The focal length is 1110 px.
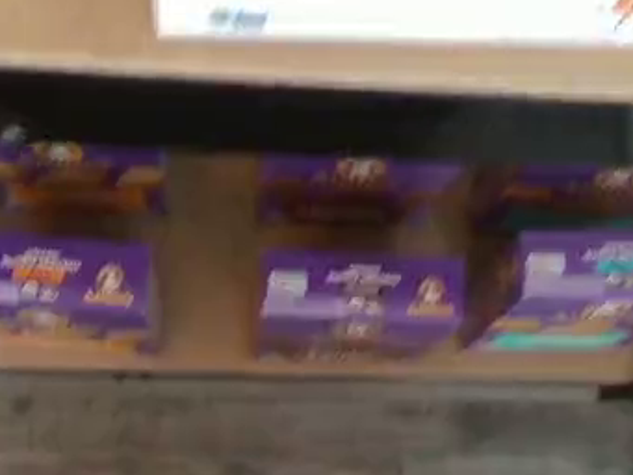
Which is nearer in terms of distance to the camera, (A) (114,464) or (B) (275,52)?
(B) (275,52)

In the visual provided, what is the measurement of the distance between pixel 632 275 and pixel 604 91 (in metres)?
0.490

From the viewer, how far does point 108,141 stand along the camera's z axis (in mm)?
359

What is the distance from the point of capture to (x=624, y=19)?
0.296m

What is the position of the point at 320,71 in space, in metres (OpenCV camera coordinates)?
(0.001, -0.045, 0.307)

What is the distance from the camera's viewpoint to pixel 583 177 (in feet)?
2.801

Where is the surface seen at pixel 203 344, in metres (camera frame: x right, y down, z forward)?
(-0.096, 0.090, 0.943)

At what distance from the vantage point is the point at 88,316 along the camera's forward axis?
2.519ft

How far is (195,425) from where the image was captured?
3.278 ft

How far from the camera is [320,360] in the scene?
3.083ft

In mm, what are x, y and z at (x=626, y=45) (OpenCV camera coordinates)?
(84, -52, 311)

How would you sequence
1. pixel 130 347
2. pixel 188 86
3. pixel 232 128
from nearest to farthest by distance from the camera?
pixel 188 86
pixel 232 128
pixel 130 347

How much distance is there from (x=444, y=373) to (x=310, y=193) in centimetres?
21.1

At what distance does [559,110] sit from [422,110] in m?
0.040

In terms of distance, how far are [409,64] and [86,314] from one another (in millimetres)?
499

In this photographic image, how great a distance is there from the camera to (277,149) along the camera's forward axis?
0.363m

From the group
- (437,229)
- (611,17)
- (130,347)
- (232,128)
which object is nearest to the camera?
(611,17)

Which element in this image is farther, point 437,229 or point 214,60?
point 437,229

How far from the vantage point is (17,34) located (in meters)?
0.299

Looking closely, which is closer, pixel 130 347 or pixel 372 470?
pixel 130 347

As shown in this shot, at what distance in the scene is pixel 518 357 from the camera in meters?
0.971

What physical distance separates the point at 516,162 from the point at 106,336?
54.2 cm

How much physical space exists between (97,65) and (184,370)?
0.658 m
